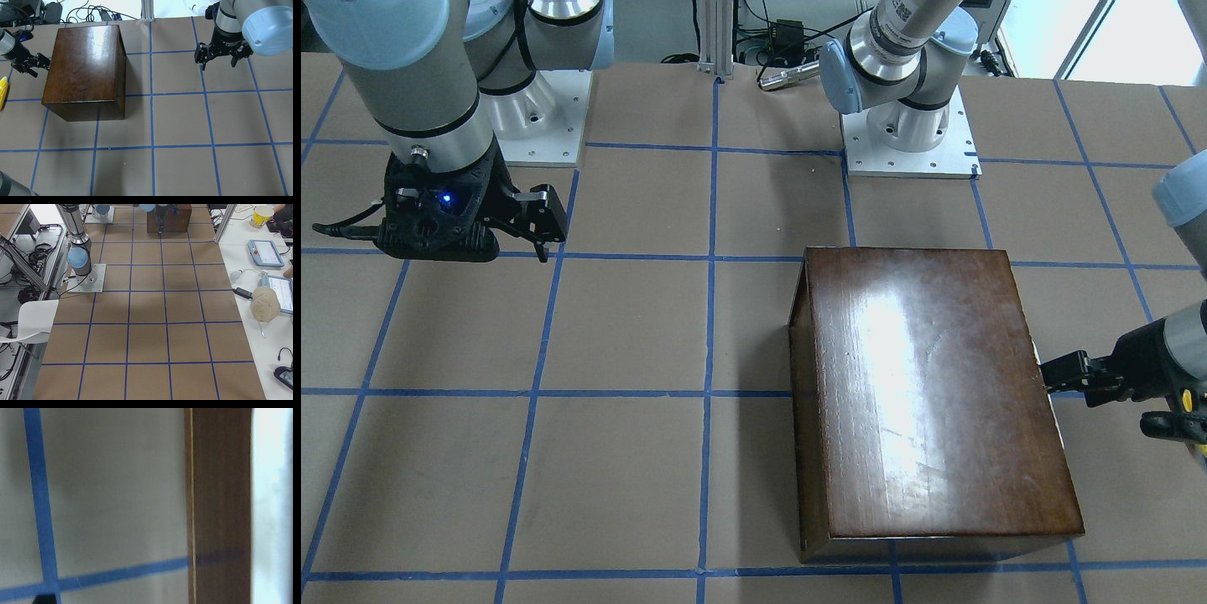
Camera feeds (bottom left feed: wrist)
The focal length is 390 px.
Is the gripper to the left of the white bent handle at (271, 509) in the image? yes
